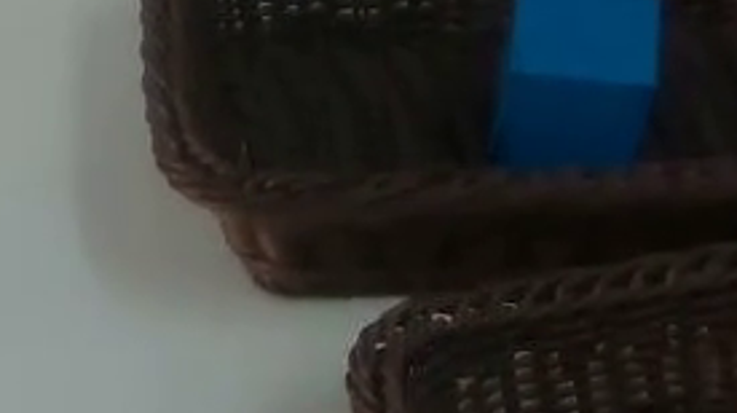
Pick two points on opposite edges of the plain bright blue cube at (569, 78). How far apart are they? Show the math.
Physical size ~ 5.0 cm
Edges: (503, 70), (655, 89)
Size in pixels = sqrt((655 - 503)**2 + (89 - 70)**2) = 153 px
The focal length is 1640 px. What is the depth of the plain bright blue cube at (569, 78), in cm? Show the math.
Depth = focal length * physical size / size in pixels = 1640 * 5.0 / 153 = 53.6 cm
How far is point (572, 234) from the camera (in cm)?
54.5
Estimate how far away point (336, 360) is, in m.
0.57
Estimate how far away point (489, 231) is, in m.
0.55
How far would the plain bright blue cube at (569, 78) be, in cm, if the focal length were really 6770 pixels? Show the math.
Depth = focal length * physical size / size in pixels = 6770 * 5.0 / 153 = 221.2 cm
